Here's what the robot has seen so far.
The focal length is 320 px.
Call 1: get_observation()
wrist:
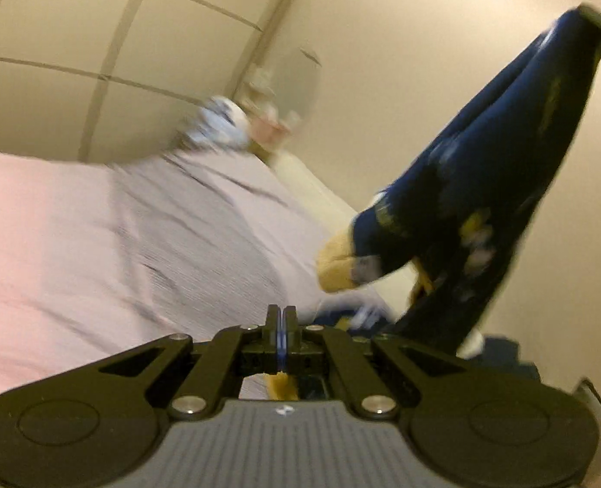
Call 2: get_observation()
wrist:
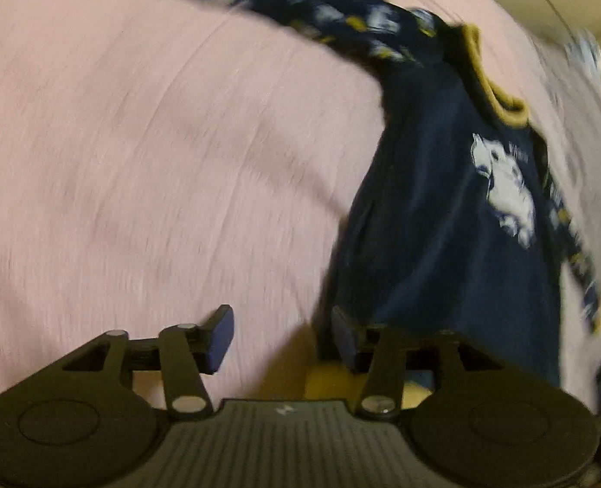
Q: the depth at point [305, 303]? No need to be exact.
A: Around 0.2 m.
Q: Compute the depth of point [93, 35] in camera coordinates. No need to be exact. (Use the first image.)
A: It's roughly 1.2 m from the lens.
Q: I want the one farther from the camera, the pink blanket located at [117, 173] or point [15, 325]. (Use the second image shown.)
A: The pink blanket located at [117, 173], by depth.
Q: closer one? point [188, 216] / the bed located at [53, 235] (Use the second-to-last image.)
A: The bed located at [53, 235], it seems.
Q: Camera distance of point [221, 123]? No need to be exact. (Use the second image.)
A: Its depth is about 0.2 m.
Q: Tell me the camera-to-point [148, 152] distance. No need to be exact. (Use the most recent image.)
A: 0.2 m, roughly.
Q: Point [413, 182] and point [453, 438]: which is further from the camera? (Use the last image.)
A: That's point [413, 182].
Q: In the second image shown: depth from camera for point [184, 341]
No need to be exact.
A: Depth: 0.1 m.
